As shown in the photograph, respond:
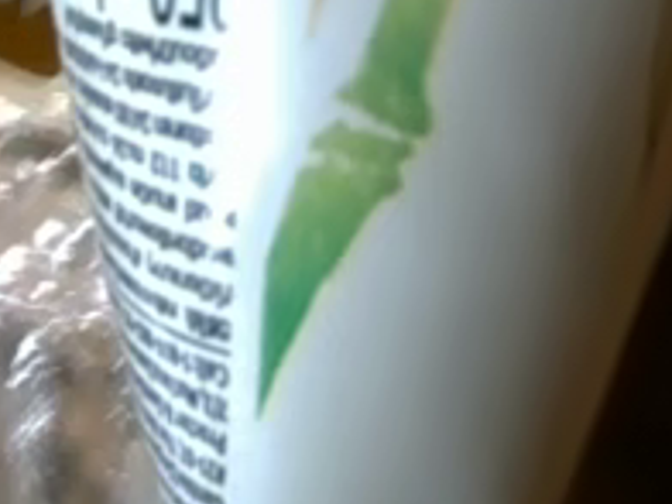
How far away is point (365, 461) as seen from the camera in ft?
0.21

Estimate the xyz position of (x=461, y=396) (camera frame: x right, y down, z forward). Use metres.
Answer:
(0.007, 0.008, 0.065)

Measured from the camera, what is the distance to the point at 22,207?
17.0 centimetres

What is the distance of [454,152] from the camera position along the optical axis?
0.199 ft

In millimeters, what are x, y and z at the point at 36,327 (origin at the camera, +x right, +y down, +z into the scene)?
(-47, 12, 176)

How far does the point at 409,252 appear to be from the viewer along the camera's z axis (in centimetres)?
6.2

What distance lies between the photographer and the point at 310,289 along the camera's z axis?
0.210 ft

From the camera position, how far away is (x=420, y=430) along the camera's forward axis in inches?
2.56

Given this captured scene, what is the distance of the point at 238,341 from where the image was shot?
0.07 m

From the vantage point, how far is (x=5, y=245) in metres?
0.17

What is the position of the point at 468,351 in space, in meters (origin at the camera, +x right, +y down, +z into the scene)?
(0.008, 0.006, 0.064)

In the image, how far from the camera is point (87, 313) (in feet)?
0.56
